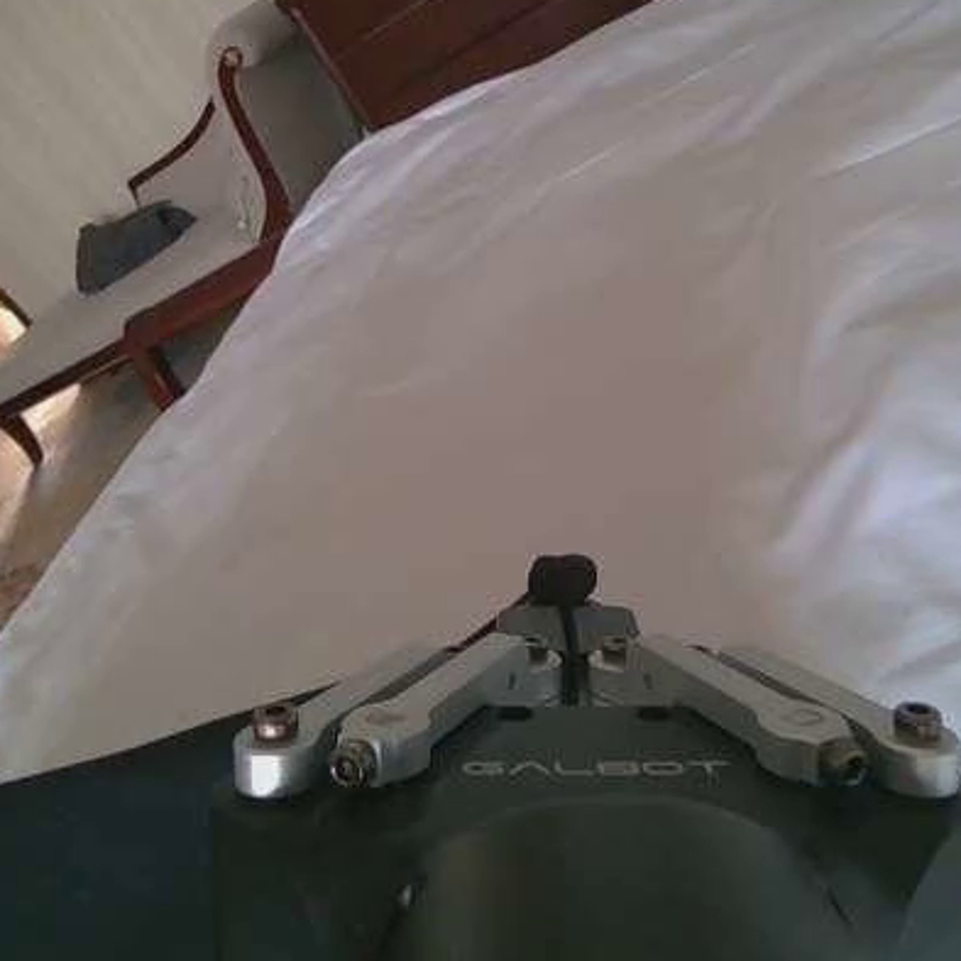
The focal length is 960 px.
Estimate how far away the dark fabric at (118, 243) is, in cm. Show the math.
Actual size ≈ 45.6 cm
Opposite edges: (77, 264), (185, 211)
Apparent size = √((185 - 77)² + (264 - 211)²) = 120 px
Depth = focal length × actual size / apparent size = 960 × 45.6 / 120 = 364.8 cm
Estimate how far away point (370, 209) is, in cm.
119.0
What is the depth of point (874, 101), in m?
0.61
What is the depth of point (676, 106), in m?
0.86
